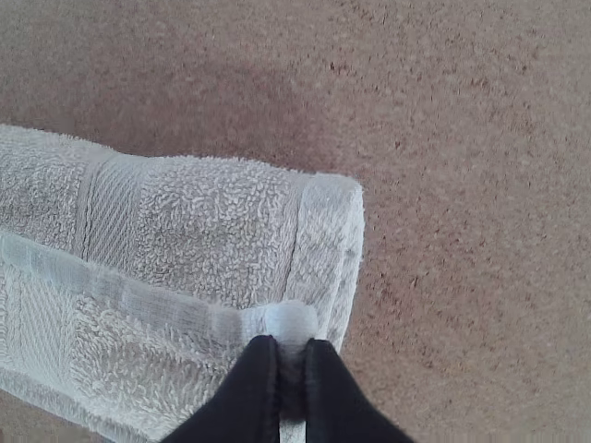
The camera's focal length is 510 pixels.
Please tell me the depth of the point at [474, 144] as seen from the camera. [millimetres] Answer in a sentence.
I'd say 163 millimeters.
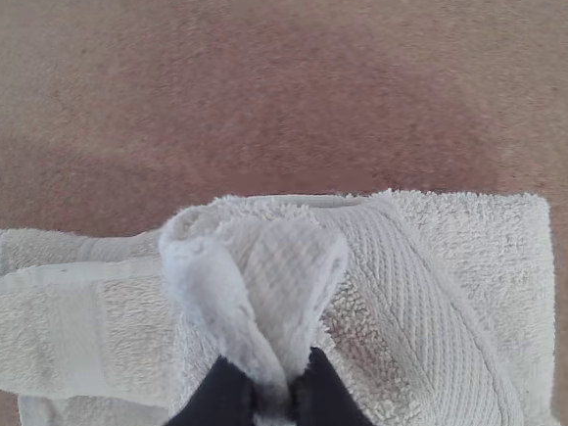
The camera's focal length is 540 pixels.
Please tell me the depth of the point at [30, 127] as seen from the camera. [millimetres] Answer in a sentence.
I'd say 262 millimeters.
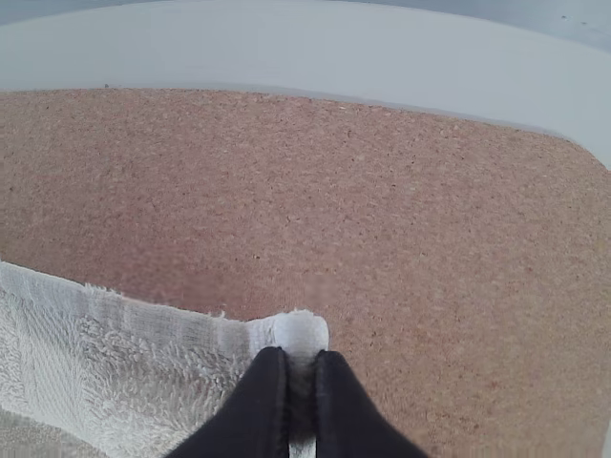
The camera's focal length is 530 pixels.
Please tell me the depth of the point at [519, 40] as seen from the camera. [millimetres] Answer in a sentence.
I'd say 214 millimeters.
